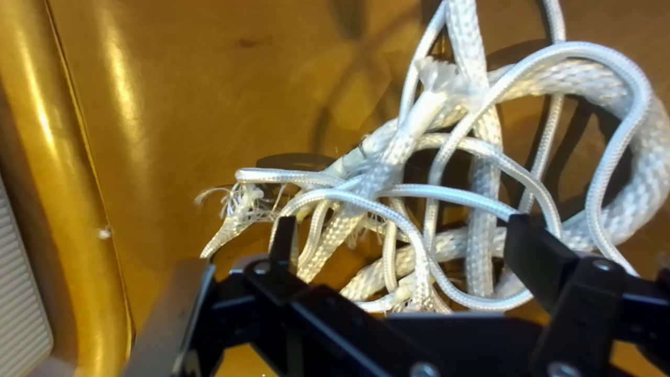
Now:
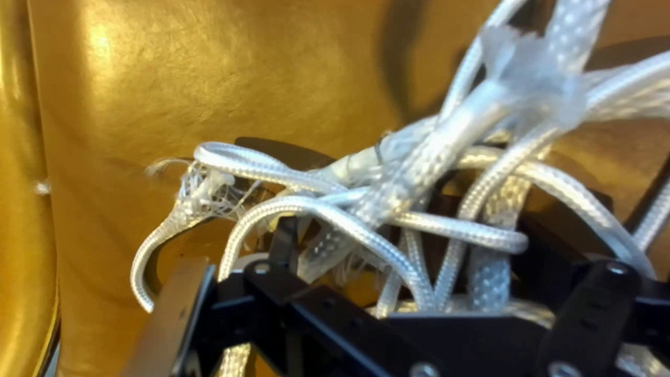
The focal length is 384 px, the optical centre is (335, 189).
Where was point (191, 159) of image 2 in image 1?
[230, 183]
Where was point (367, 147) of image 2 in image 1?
[353, 148]
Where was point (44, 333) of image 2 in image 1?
[123, 350]
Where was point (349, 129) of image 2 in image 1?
[337, 137]
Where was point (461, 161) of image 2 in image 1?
[422, 144]
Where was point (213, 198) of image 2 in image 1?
[250, 209]
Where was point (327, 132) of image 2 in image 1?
[322, 143]
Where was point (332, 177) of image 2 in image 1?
[335, 173]
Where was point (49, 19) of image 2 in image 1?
[91, 103]
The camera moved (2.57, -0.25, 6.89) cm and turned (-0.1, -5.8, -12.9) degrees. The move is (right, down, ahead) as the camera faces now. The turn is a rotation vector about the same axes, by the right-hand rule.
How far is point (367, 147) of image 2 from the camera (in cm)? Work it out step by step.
Match in image 1: (353, 148)
Lens distortion: small
Corrected for the turn = (353, 148) rotated by (0.1, 5.8, 12.9) degrees = (401, 156)
Parallax in x = 401 - 367 = 34 px
Pixels from centre = 401 - 335 = 66 px
Depth = (focal length * move right - pixels from centre * move ahead) / parallax = (384 * 2.57 - 66 * 6.89) / 34 = (986.88 - 454.74) / 34 = 532.14 / 34 = 15.7 cm
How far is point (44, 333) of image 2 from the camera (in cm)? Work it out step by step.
Match in image 1: (123, 350)
Lens distortion: small
Corrected for the turn = (123, 350) rotated by (0.1, 5.8, 12.9) degrees = (143, 296)
Parallax in x = 143 - 44 = 99 px
Pixels from centre = 143 - 335 = -192 px
Depth = (focal length * move right - pixels from centre * move ahead) / parallax = (384 * 2.57 - (-192) * 6.89) / 99 = (986.88 - (-1322.88)) / 99 = 2309.76 / 99 = 23.3 cm
